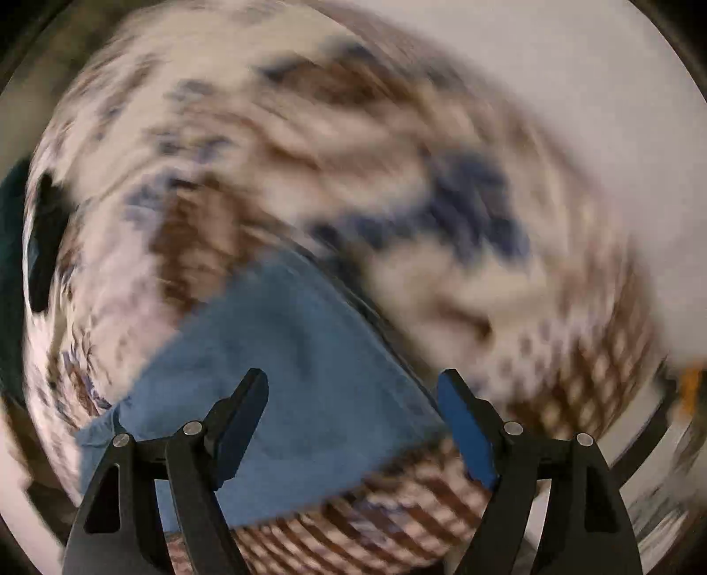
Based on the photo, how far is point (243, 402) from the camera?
91 mm

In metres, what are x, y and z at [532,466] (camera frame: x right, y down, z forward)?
(0.052, 0.045, 0.051)

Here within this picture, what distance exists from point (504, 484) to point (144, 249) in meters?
0.34

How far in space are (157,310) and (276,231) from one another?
154 millimetres

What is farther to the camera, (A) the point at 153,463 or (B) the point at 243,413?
(B) the point at 243,413

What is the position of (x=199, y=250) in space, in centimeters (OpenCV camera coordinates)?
(-13.4, -4.8, 21.8)

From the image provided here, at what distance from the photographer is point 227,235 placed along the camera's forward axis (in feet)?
0.70

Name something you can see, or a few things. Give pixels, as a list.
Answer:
- pants (301,354)

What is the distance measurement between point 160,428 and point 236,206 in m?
0.24

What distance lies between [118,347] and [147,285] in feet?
0.35

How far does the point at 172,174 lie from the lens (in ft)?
0.74

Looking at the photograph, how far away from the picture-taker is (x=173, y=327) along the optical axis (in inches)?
8.83

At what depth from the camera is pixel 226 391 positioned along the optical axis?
20.8cm

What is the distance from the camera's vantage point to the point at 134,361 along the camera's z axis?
239 millimetres

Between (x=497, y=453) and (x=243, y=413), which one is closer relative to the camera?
(x=497, y=453)

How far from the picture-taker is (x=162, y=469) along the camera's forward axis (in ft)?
0.20

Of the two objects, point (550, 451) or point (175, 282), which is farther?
point (175, 282)

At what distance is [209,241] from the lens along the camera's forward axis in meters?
0.22
